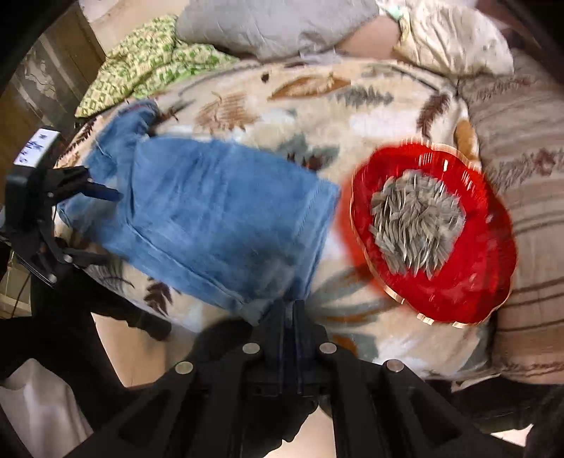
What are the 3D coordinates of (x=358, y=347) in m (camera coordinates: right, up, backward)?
(0.068, -0.092, -0.178)

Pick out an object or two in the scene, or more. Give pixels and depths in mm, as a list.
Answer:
- leaf-print blanket [370, 116]: 279 mm

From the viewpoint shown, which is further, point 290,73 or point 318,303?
point 290,73

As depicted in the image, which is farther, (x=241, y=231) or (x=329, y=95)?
(x=329, y=95)

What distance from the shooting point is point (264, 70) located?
0.374 m

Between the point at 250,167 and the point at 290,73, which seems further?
the point at 290,73

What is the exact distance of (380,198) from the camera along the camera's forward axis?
0.697ft

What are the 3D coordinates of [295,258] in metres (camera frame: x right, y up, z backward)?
(0.009, -0.008, -0.193)

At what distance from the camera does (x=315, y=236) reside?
19.2 cm

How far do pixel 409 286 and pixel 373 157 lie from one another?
0.134m

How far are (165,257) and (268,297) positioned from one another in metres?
0.123

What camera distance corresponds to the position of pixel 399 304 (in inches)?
7.20

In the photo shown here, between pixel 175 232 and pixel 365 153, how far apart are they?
0.249 meters

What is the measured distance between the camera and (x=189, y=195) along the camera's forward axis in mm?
219

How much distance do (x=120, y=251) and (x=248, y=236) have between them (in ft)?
0.592

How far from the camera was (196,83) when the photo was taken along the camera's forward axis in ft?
1.323

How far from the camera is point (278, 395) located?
0.065 metres

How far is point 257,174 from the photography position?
206 millimetres
